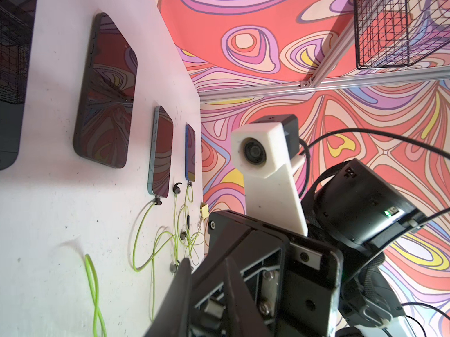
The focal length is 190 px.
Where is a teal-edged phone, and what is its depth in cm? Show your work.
Position in the image: (162, 151)
Edges: (157, 196), (164, 109)
Size in pixels = sqrt((164 - 157)**2 + (196 - 109)**2) = 87 px
Actual size ~ 15.0 cm
Depth = focal length * actual size / size in pixels = 190 * 15.0 / 87 = 32.8 cm
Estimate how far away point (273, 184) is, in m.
0.150
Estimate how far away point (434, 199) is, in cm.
65.9
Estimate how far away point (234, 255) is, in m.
0.127
